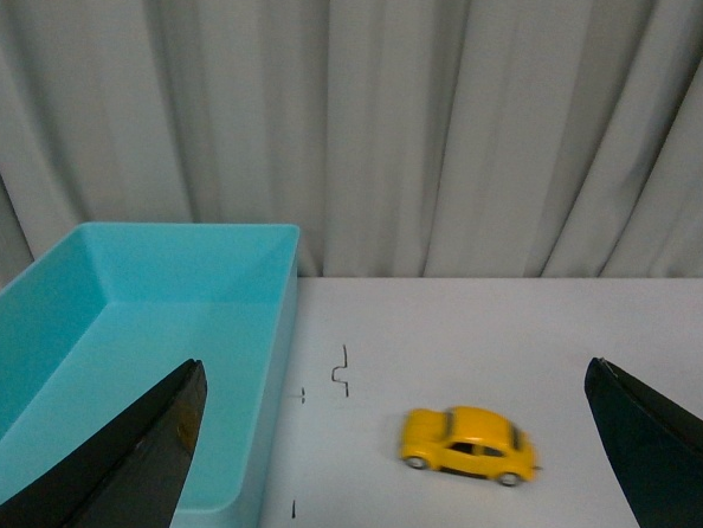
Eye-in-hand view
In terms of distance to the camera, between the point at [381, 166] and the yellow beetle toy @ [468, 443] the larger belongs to the point at [381, 166].
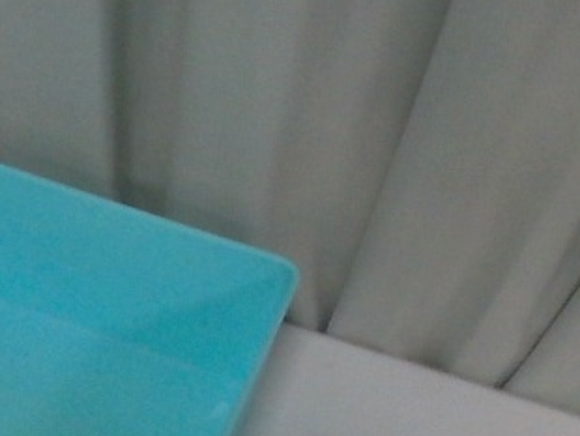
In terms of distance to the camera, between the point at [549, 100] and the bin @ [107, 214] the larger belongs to the bin @ [107, 214].
